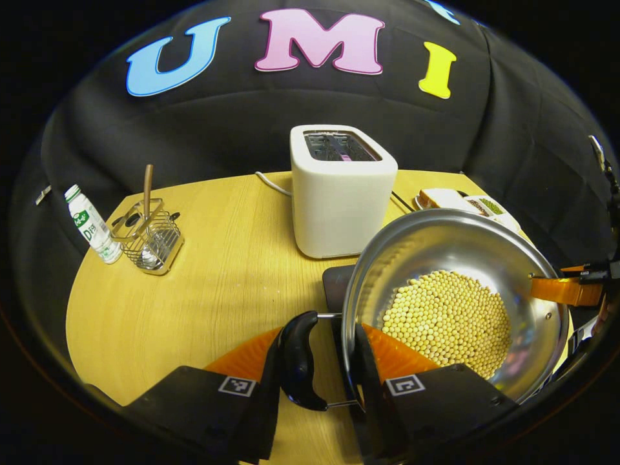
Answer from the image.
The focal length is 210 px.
Input: Ranking the surface at (424, 274) and the surface at (219, 148) by distance from the camera, which comes out farther?
(A) the surface at (424, 274)
(B) the surface at (219, 148)
Output: (B)
Input: Estimate the camera's range to the steel pot at (457, 246).
(A) 40 centimeters
(B) 19 centimeters
Output: (B)
Input: Pick the nearer of the surface at (301, 270) and the surface at (316, 166).
(A) the surface at (316, 166)
(B) the surface at (301, 270)
Output: (A)
Input: Need to know the nearer one: the surface at (332, 106) or the surface at (437, 281).
(A) the surface at (332, 106)
(B) the surface at (437, 281)
Output: (B)
Input: How far into the scene is the surface at (446, 277), counting from the camera?
(A) 32 centimeters
(B) 19 centimeters
Output: (B)
